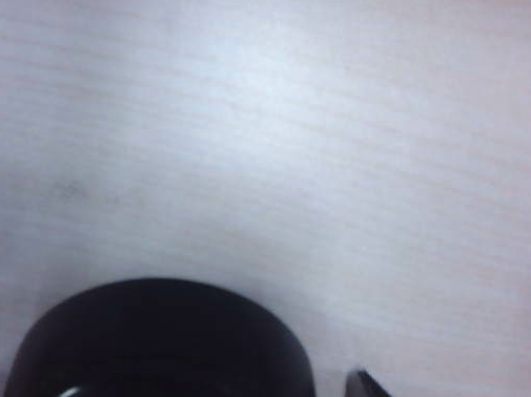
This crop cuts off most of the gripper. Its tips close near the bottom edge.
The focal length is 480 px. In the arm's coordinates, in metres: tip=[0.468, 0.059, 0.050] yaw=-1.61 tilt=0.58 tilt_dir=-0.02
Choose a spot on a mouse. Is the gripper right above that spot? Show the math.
Mouse: pixel (154, 366)
Spot straight below the gripper: (169, 380)
Gap right in the picture: about 0.000 m
Gap up in the picture: about 0.010 m
Picture right, in the arm's axes = (cos(yaw), sin(yaw)) = (cos(-1.61), sin(-1.61)) = (-0.039, -0.999)
Picture up, in the arm's axes = (-sin(yaw), cos(yaw)) = (0.999, -0.039)
Move = gap right * picture right + gap up * picture up = 0.000 * (-0.039, -0.999) + 0.010 * (0.999, -0.039) = (0.010, 0.000) m
New position = tip + move = (0.468, 0.059) + (0.010, 0.000) = (0.478, 0.059) m
Distance to move = sqrt(0.010^2 + 0.000^2) = 0.010 m
Lined up (within 0.02 m)? 0.010 < 0.02, so yes
